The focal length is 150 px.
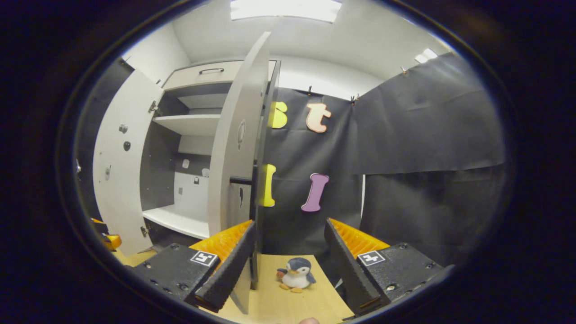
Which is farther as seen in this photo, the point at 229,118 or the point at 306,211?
the point at 306,211

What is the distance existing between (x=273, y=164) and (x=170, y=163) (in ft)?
2.05

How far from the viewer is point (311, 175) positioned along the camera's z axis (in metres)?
0.93

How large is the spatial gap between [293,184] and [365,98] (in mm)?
877

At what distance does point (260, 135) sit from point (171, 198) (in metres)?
0.63

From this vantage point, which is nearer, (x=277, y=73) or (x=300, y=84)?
(x=277, y=73)

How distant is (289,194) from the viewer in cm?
90.2

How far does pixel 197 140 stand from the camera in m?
0.61

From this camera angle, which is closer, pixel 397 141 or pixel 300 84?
pixel 397 141

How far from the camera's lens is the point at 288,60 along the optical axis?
136.1cm

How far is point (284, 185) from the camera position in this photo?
2.974ft

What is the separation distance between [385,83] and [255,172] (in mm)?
976

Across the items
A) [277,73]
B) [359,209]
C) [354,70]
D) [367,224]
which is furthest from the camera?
[354,70]

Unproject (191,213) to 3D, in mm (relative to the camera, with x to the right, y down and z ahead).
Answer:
(-468, 274, 537)

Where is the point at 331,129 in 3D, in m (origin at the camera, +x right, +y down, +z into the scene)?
(0.316, -0.288, 0.995)

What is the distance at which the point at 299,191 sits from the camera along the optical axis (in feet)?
2.98

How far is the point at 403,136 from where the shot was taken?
21.06 inches

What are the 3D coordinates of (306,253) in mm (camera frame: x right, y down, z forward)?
(133, 759, 876)

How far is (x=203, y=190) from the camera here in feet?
1.92

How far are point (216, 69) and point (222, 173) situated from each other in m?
0.59

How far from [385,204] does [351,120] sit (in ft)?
2.46

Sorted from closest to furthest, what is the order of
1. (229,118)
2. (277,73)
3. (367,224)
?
(229,118), (277,73), (367,224)

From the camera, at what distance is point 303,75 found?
3.858 feet
